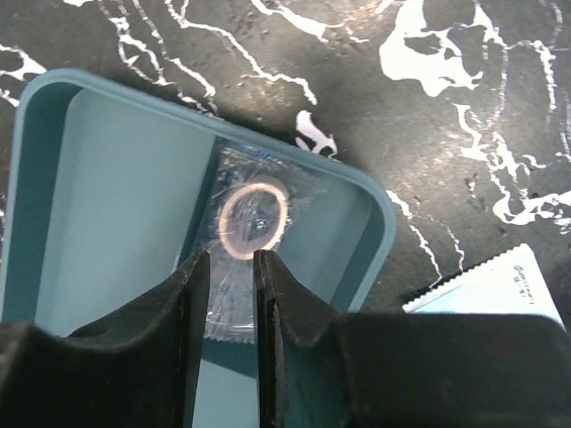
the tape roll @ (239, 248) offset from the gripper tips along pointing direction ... 0.8 in.
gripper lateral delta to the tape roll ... Right: 0.1 in.
